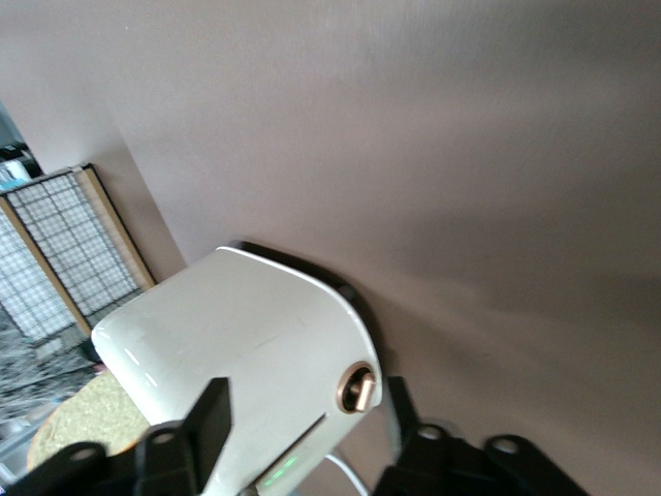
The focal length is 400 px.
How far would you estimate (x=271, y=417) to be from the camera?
251 mm

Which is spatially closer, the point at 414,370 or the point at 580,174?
the point at 580,174

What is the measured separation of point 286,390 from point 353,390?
0.058 m

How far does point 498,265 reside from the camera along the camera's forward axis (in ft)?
0.684

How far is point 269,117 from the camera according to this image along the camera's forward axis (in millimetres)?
287

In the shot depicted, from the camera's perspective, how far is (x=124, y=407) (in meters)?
0.302

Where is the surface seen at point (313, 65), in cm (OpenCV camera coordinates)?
(-1.3, -10.8, 23.4)

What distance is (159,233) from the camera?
2.083ft

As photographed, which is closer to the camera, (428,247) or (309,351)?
(428,247)

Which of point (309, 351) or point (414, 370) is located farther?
point (414, 370)

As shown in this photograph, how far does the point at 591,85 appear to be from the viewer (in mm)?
143

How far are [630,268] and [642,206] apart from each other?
2.8 centimetres

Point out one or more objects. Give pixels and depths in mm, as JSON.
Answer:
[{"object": "toaster", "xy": [238, 331], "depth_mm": 281}, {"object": "small round knob", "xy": [358, 388], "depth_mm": 293}]

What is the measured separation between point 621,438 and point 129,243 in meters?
0.835

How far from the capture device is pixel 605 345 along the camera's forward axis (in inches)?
7.34

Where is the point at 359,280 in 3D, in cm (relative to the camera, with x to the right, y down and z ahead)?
(1.9, 2.4, 30.4)

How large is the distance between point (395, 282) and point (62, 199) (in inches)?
33.80

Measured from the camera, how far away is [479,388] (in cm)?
26.5
